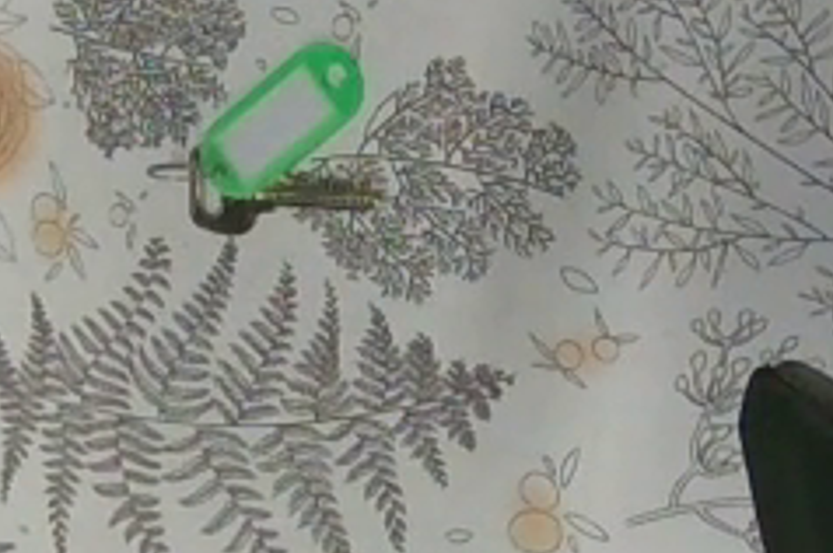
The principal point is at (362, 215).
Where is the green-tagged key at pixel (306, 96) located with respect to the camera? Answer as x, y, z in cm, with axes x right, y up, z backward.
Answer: (-1.4, 3.0, -34.6)
